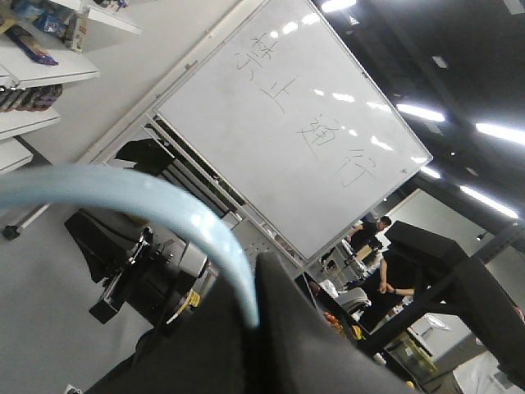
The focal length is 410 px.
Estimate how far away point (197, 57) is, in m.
2.337
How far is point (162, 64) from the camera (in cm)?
224.6
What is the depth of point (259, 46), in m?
1.906
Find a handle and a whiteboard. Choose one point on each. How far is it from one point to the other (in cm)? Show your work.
Handle: pixel (165, 205), depth ≈ 7.6 cm
Whiteboard: pixel (288, 123), depth ≈ 202.0 cm
Gap across the image ≈ 34.6 cm
Depth gap = 202.0 − 7.6 = 194.4 cm
Straight-line distance = √(gap across the image² + depth gap²) = √(34.6² + 194.4²) = 197.5 cm
